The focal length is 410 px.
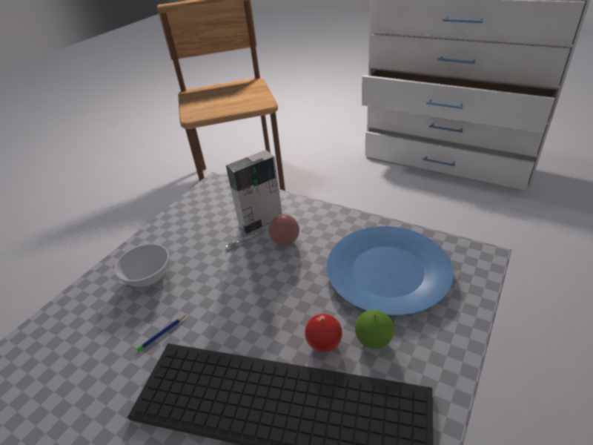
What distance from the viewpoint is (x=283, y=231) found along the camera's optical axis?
85.3 centimetres

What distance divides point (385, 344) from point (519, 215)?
1465 millimetres

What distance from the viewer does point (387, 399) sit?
597mm

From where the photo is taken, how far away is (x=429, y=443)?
1.801 feet

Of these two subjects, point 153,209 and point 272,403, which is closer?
point 272,403

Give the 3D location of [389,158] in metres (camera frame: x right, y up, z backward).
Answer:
(0.502, 0.346, -2.238)

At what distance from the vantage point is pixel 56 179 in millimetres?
2430

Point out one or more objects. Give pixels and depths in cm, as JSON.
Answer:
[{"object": "box", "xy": [255, 190], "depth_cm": 88.8}, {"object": "plate", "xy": [390, 270], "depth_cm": 80.9}, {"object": "ball", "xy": [284, 230], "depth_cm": 85.3}]

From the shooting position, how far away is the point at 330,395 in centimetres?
60.8

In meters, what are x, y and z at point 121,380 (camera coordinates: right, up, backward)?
(-0.284, -0.258, -0.675)

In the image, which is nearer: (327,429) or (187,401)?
(327,429)

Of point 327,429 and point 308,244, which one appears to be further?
point 308,244

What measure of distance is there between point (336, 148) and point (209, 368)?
192.6cm

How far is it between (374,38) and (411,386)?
1.746 metres

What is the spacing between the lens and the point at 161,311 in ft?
2.566

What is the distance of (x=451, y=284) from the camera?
29.57 inches

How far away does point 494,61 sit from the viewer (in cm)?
174.6

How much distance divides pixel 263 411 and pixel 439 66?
5.725 ft
